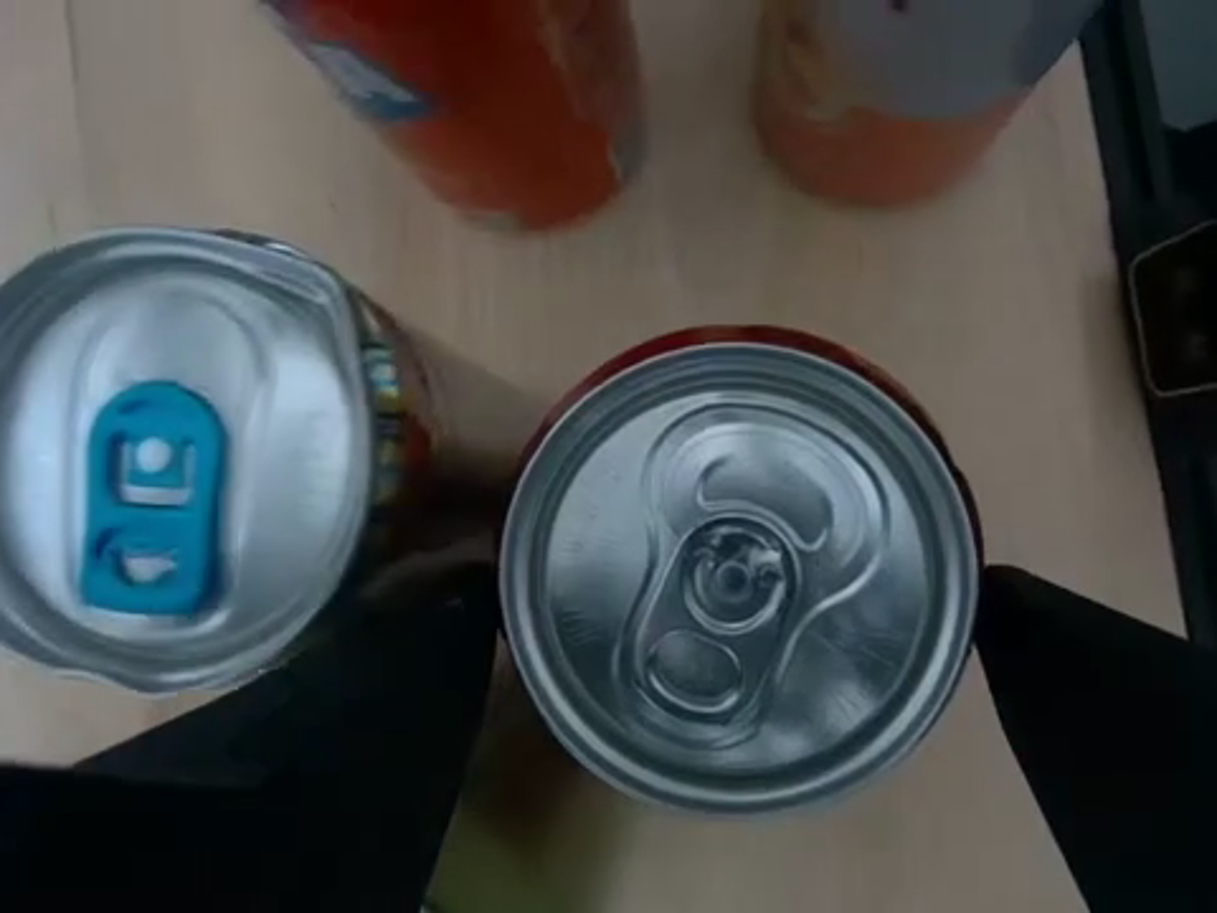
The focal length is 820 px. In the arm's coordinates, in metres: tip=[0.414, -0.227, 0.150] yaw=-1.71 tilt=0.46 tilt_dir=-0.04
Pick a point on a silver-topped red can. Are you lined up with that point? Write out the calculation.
Silver-topped red can: at (739, 574)
Going straight down, the gripper lands at: (746, 607)
Offset right in the image: about -0.001 m
Offset up in the image: about 0.005 m
Image right, in the arm's axes = (cos(yaw), sin(yaw)) = (cos(-1.71), sin(-1.71)) = (-0.139, -0.990)
Image up, in the arm's axes = (-sin(yaw), cos(yaw)) = (0.990, -0.139)
Move = offset right * image right + offset up * image up = -0.001 * (-0.139, -0.990) + 0.005 * (0.990, -0.139) = (0.005, 0.000) m
New position = tip + move = (0.414, -0.227) + (0.005, 0.000) = (0.419, -0.227) m
Length of the move = sqrt(0.005^2 + 0.000^2) = 0.005 m
Lined up (within 0.02 m)? 0.005 < 0.02, so yes
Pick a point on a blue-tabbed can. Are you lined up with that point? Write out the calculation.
Blue-tabbed can: at (153, 460)
Going straight down, the gripper lands at: (746, 607)
Offset right in the image: about -0.064 m
Offset up in the image: about 0.017 m
Image right, in the arm's axes = (cos(yaw), sin(yaw)) = (cos(-1.71), sin(-1.71)) = (-0.139, -0.990)
Image up, in the arm's axes = (-sin(yaw), cos(yaw)) = (0.990, -0.139)
Move = offset right * image right + offset up * image up = -0.064 * (-0.139, -0.990) + 0.017 * (0.990, -0.139) = (0.026, 0.061) m
New position = tip + move = (0.414, -0.227) + (0.026, 0.061) = (0.440, -0.166) m
Length of the move = sqrt(0.026^2 + 0.061^2) = 0.066 m
Lined up (within 0.02 m)? 0.066 >= 0.02, so no
